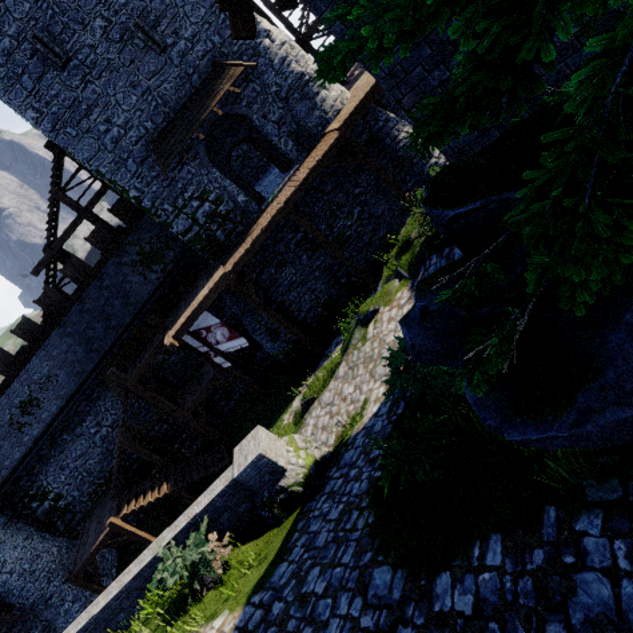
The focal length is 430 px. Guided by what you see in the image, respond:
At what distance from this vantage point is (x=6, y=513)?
22.2 metres

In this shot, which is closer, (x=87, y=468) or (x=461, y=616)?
(x=461, y=616)

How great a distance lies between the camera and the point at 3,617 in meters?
20.0

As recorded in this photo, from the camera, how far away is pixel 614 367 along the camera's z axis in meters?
3.23

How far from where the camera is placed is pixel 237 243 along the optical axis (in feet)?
66.0

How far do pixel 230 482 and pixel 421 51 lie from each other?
9.63 meters

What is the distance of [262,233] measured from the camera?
58.5 ft

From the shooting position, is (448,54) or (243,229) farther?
(243,229)

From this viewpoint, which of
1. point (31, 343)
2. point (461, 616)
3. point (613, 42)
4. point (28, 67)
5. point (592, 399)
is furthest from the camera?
point (31, 343)

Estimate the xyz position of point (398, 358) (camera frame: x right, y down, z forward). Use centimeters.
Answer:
(175, 89, 960)

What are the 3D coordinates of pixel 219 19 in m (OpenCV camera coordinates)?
(-4.21, -12.82, 17.43)

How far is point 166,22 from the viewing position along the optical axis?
1688cm

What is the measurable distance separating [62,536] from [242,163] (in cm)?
2427

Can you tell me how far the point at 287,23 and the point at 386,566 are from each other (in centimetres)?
2511

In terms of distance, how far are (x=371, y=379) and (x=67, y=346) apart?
16540 millimetres

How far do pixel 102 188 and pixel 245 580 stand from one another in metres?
19.7

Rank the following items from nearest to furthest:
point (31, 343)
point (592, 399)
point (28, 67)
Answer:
point (592, 399)
point (28, 67)
point (31, 343)

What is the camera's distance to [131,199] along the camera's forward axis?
1871 centimetres

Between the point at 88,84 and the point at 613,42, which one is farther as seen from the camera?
the point at 88,84

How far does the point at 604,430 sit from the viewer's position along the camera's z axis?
360 cm

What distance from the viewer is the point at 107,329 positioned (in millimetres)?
21353

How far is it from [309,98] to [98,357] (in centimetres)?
1660

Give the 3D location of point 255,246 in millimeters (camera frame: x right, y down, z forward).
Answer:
(-2653, -3033, 17912)
